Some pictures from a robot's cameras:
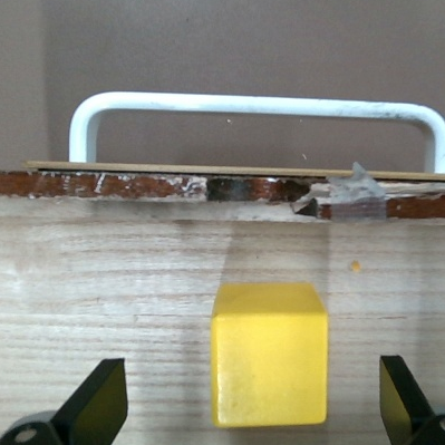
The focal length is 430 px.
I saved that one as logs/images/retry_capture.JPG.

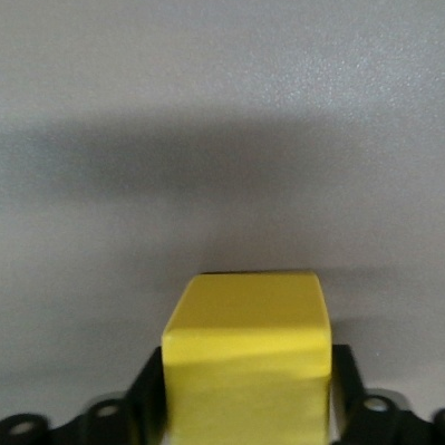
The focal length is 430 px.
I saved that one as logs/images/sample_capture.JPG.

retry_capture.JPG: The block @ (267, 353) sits 0.5 inches from the gripper's fingertips.
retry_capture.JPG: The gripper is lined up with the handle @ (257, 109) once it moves 0.0 inches to the right and 3.9 inches up.
